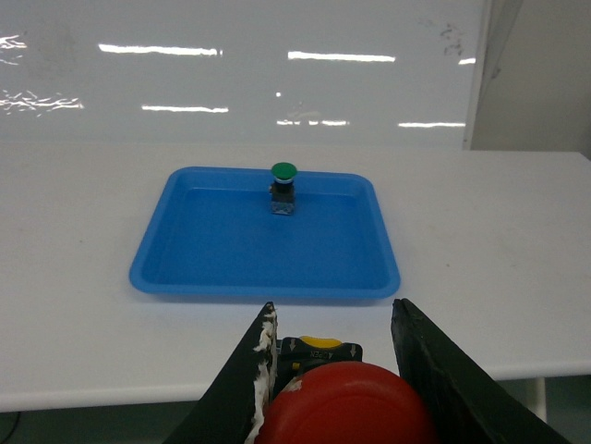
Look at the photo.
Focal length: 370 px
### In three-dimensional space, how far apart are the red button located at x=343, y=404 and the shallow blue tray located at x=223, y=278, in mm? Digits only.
421

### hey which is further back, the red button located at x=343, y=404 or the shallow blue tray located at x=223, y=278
shallow blue tray

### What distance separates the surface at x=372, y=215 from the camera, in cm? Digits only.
55.7

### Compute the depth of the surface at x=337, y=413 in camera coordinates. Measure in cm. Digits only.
7.0

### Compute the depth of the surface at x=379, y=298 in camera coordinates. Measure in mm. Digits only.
445

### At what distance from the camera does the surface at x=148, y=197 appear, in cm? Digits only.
60.0

